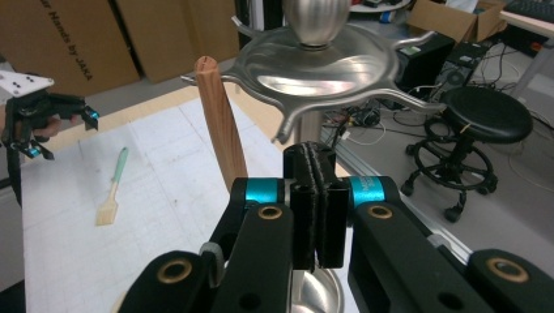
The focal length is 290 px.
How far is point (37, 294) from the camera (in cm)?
44.4
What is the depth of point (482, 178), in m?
1.267
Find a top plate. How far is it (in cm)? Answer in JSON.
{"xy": [320, 61], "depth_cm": 13.7}
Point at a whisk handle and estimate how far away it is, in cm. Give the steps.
Pixel: (222, 131)
Edges: (208, 126), (233, 118)
Apparent span = √((233 - 208)² + (126 - 118)²) = 26 px
Physical span ≈ 1.5 cm
Distance = focal length × physical span / apparent span = 290 × 1.5 / 26 = 16.7 cm
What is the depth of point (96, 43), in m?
1.755
